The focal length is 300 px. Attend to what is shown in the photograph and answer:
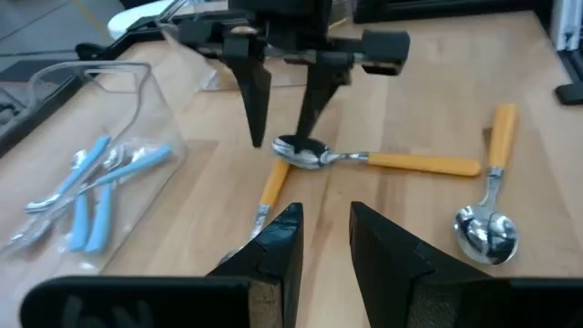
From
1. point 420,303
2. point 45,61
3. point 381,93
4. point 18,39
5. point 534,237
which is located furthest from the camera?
point 18,39

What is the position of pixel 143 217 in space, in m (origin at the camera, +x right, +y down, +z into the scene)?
(-0.157, 0.053, 0.306)

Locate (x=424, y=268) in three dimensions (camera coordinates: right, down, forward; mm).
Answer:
(27, 21, 60)

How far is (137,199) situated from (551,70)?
0.495m

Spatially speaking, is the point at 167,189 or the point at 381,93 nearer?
the point at 167,189

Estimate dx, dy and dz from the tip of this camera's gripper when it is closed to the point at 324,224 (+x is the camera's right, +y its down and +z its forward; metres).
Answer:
(0.017, 0.032, 0.150)

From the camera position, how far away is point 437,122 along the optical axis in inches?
12.43

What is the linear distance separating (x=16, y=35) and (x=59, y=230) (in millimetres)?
5375

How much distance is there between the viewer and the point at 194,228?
0.284 meters

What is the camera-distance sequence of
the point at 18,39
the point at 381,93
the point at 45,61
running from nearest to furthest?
the point at 381,93 → the point at 45,61 → the point at 18,39

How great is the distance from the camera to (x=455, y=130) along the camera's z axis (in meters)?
0.304

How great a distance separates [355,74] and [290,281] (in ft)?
1.243

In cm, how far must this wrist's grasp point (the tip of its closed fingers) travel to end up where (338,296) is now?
13.5

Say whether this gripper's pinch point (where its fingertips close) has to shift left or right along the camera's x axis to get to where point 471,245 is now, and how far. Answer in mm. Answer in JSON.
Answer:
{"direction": "right", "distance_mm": 116}

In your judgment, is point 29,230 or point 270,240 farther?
point 29,230

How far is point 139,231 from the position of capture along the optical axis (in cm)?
29.4

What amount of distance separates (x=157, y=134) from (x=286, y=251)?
0.331 metres

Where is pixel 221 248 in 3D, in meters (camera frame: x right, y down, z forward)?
(-0.064, 0.073, 0.263)

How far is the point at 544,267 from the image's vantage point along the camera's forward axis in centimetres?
20.4

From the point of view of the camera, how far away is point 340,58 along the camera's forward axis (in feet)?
0.709

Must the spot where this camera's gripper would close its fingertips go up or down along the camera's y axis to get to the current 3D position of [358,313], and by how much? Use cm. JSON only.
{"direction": "down", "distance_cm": 8.5}

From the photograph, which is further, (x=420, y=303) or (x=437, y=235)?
(x=437, y=235)

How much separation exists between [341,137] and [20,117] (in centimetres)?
52.2

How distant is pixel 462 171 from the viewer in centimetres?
26.2

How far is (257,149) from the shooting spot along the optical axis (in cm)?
34.0

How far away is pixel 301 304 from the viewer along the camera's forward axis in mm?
219

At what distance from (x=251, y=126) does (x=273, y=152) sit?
81 mm
